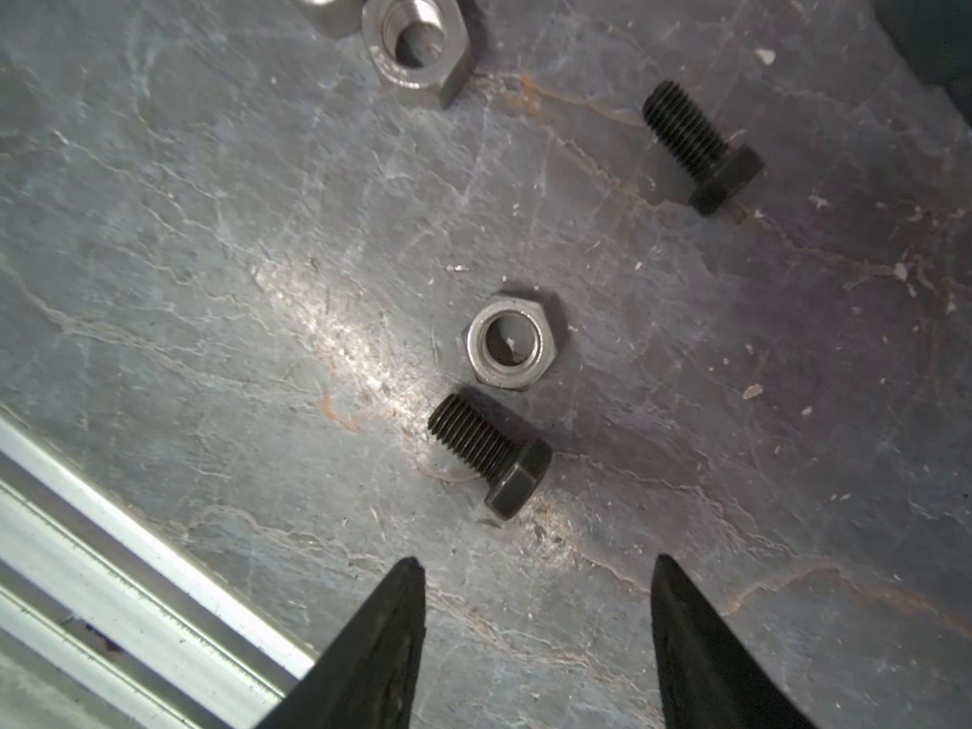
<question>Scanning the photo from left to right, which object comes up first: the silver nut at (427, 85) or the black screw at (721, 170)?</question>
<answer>the silver nut</answer>
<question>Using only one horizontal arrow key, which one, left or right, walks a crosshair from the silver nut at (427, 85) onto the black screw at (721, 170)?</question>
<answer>right</answer>
